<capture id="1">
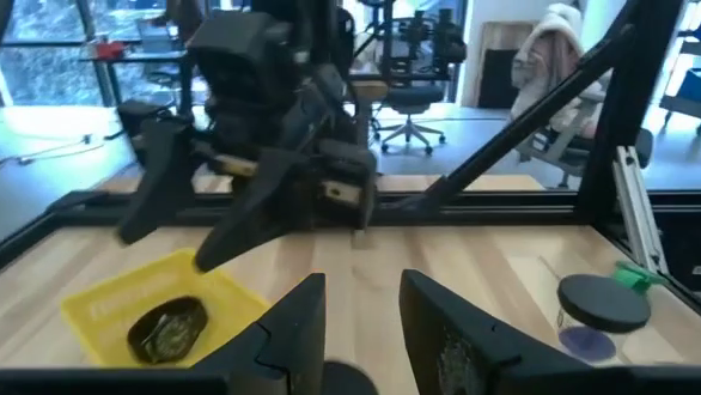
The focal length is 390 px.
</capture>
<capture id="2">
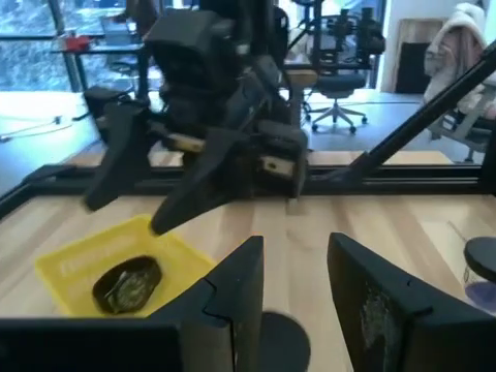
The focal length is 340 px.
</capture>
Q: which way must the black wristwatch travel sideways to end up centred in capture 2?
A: right
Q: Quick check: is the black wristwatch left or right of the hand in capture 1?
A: left
